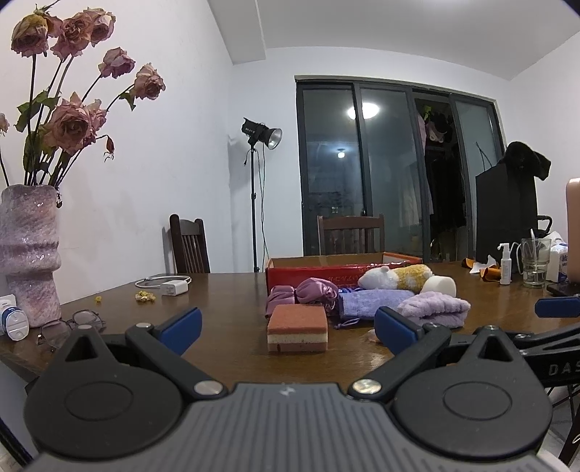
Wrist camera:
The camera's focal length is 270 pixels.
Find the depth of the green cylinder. Not in view
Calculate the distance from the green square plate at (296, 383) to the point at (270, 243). Can't see any green square plate
Is the point at (258, 178) farther from the camera than the red cardboard box, or is it the other way around? The point at (258, 178)
